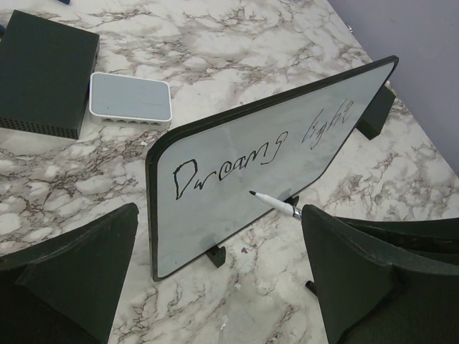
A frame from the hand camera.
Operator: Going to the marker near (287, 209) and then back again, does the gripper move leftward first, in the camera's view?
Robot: no
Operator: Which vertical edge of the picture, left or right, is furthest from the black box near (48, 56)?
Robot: right
